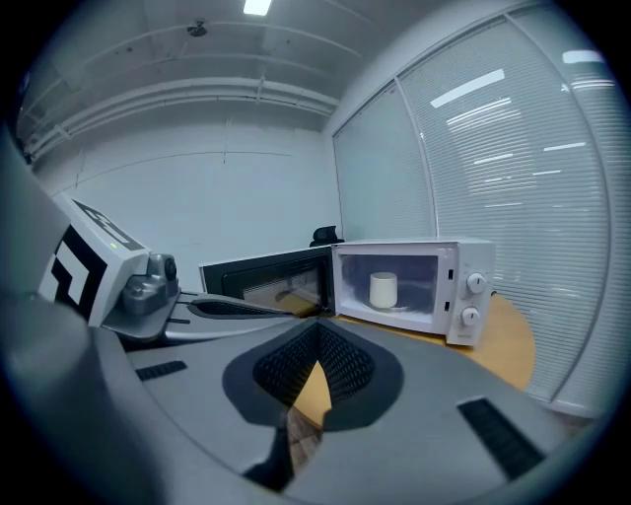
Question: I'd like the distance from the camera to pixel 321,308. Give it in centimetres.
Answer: 46.4

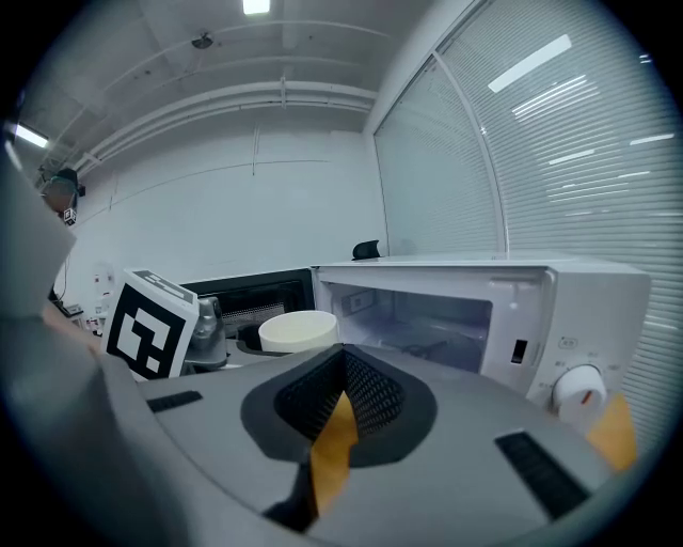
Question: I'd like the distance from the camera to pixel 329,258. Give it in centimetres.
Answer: 183.5

